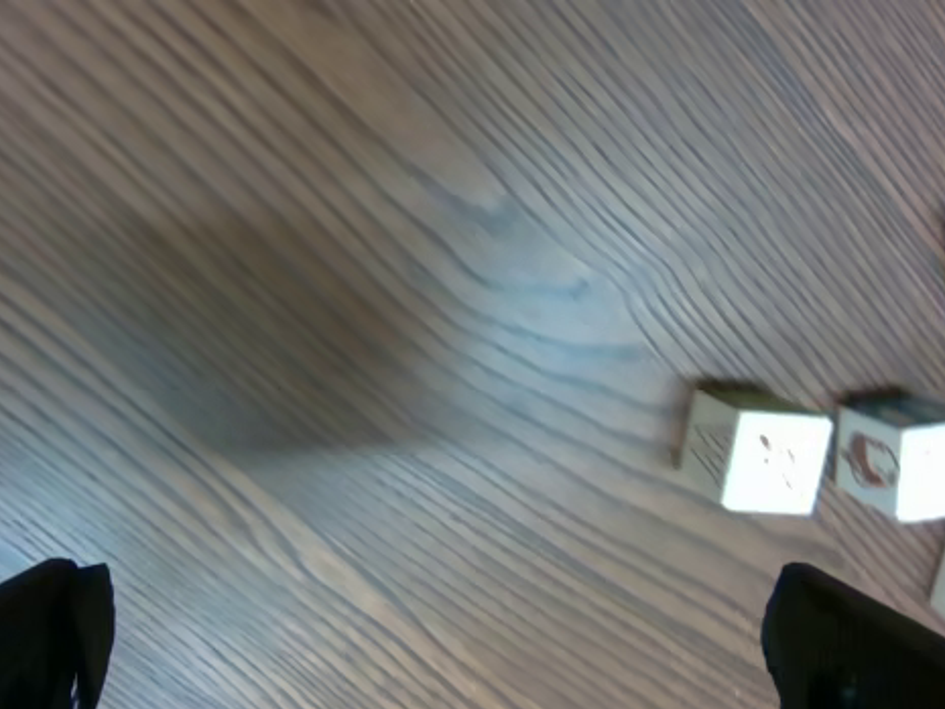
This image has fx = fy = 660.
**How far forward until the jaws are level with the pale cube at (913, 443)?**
Approx. 10.2cm.

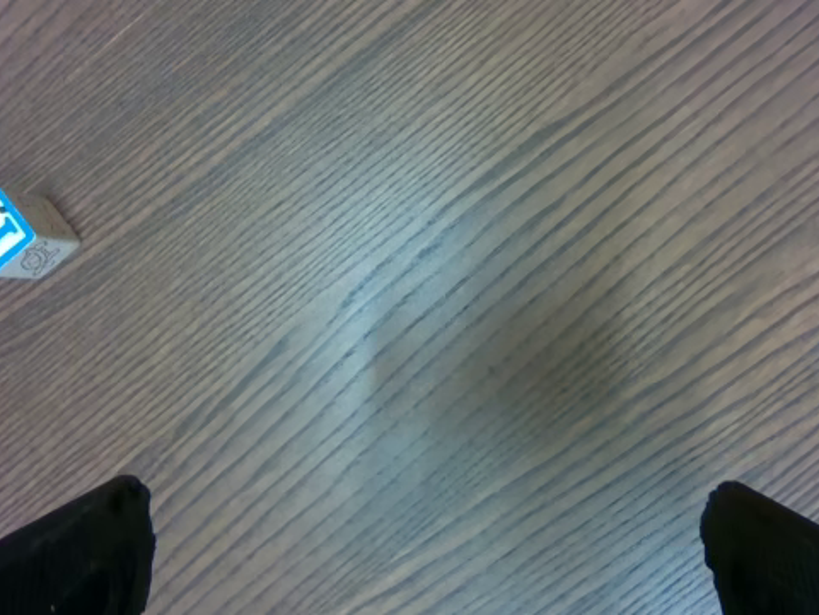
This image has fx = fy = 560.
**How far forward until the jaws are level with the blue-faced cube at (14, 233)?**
Approx. 16.6cm.

